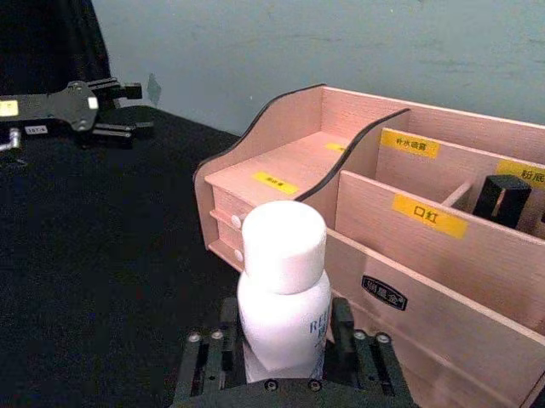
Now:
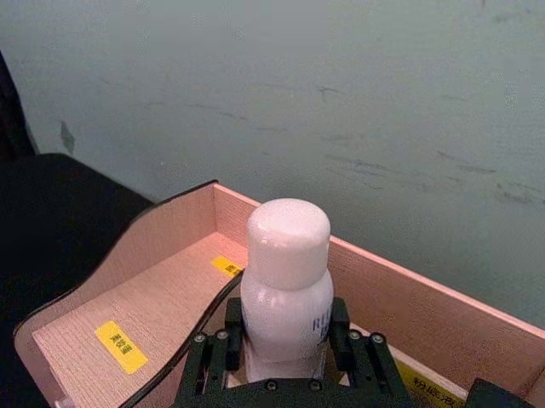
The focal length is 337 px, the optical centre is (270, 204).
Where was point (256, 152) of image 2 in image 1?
[350, 70]
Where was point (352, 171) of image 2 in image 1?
[442, 72]
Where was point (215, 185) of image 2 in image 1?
[324, 87]
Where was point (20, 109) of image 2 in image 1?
[108, 68]
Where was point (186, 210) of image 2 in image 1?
[303, 104]
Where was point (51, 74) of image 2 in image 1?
[145, 29]
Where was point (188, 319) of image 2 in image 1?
[320, 171]
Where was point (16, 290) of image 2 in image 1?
[147, 187]
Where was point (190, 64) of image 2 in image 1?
out of view
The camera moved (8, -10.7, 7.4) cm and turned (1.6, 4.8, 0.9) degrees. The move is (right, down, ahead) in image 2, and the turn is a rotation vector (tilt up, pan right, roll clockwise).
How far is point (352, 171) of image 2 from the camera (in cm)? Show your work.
In image 1: (442, 72)
Lens distortion: small
Without the rotation = (442, 72) rotated by (-1.6, -4.8, -0.9) degrees = (404, 85)
Disparity in y = 85 - 171 = -86 px
Pixels from centre = 85 - 204 = -119 px
Depth = (focal length * move down - pixels from centre * move ahead) / disparity = (337 * (-10.7) - (-119) * 7.4) / (-86) = (-3605.9 - (-880.6)) / (-86) = -2725.3 / (-86) = 31.7 cm
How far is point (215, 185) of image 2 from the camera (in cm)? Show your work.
In image 1: (324, 87)
Lens distortion: small
Without the rotation = (324, 87) rotated by (-1.6, -4.8, -0.9) degrees = (293, 98)
Disparity in y = 98 - 185 = -87 px
Pixels from centre = 98 - 204 = -106 px
Depth = (focal length * move down - pixels from centre * move ahead) / disparity = (337 * (-10.7) - (-106) * 7.4) / (-87) = (-3605.9 - (-784.4)) / (-87) = -2821.5 / (-87) = 32.4 cm
